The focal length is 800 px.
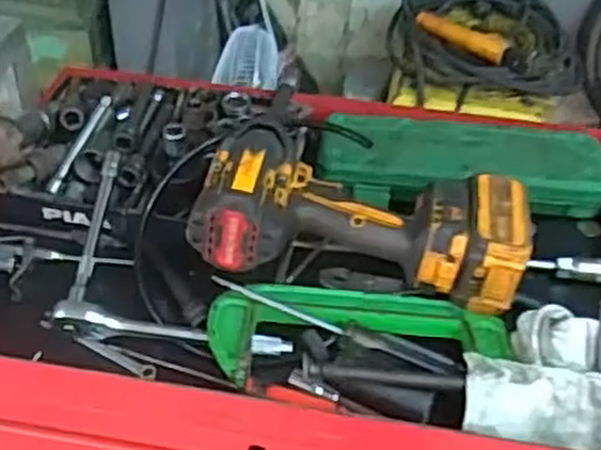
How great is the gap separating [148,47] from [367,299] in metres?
1.262

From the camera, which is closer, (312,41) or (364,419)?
(364,419)

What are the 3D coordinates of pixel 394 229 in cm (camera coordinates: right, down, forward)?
(7.8, 0.4, 66.9)

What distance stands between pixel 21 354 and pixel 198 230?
0.184 m

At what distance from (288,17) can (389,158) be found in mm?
1432

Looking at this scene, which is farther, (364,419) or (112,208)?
(112,208)

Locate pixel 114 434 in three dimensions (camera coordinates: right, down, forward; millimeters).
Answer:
(-155, 175, 663)

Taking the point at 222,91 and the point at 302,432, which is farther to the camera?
the point at 222,91

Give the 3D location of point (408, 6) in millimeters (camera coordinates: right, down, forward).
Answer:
(237, -480, 1766)

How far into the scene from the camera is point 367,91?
205.4 centimetres

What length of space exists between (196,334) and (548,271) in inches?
12.78

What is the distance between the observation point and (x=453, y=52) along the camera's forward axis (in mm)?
1613

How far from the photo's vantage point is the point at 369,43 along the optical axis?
2159mm

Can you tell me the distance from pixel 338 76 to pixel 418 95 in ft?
1.831

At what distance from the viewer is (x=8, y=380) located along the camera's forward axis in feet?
2.125

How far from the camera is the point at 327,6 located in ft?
6.854

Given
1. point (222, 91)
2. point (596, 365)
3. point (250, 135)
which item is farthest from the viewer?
point (222, 91)

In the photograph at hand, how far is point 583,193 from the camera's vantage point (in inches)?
30.56

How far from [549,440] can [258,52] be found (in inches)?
45.55

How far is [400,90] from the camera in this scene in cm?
169.2

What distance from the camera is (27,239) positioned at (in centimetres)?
73.7

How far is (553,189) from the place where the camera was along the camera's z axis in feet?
2.537

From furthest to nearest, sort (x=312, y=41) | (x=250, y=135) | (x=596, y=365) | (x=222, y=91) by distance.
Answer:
(x=312, y=41)
(x=222, y=91)
(x=250, y=135)
(x=596, y=365)
